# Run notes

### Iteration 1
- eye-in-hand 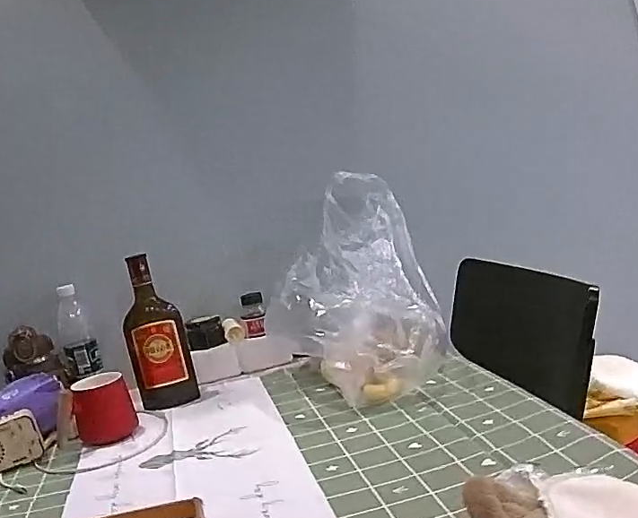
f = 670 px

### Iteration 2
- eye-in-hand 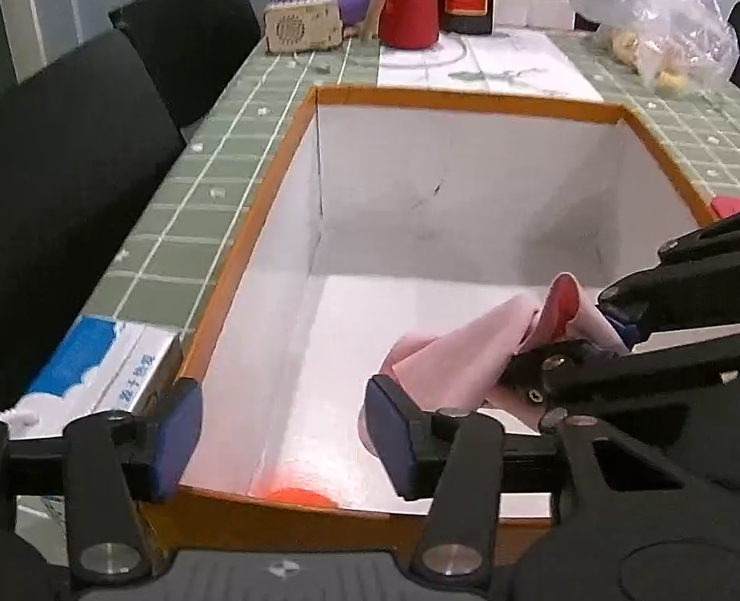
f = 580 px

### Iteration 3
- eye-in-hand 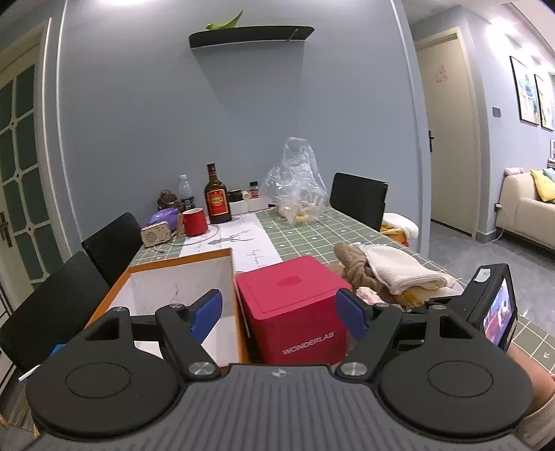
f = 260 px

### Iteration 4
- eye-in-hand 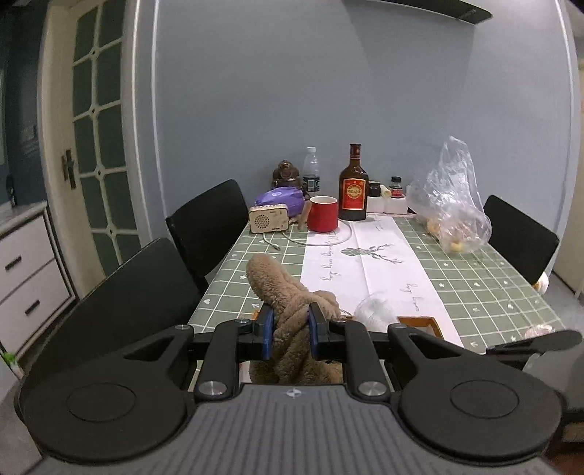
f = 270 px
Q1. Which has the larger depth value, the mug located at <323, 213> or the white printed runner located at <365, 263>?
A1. the mug

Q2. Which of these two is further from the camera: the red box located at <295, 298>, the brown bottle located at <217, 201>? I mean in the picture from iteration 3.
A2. the brown bottle

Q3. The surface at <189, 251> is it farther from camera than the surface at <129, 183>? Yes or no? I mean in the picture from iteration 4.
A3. no

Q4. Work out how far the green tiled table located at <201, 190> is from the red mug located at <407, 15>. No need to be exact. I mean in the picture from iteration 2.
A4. 0.47m

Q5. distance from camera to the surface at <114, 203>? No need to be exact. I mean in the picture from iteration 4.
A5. 1.25m

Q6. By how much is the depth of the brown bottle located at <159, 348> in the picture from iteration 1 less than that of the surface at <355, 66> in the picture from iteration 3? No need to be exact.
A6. 0.16m

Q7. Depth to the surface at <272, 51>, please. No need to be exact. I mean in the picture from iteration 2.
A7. 0.78m

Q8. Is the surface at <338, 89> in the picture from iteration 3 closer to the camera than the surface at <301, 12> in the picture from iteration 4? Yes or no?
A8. no

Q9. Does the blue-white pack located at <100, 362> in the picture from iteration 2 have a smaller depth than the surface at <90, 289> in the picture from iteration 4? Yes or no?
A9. yes

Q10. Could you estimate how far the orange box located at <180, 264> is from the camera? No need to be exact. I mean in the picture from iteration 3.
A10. 0.46m

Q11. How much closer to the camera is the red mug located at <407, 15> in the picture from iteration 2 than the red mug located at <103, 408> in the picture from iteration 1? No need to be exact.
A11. 0.13m

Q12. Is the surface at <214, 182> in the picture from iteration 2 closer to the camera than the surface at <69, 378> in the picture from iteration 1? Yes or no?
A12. yes

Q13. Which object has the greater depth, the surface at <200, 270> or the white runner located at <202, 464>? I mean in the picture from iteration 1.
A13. the surface at <200, 270>

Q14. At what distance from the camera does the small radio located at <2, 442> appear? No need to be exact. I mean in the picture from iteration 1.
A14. 0.86m

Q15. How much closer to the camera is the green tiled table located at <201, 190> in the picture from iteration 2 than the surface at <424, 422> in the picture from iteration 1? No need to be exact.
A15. 0.32m

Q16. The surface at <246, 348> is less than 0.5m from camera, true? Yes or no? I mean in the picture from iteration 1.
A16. no

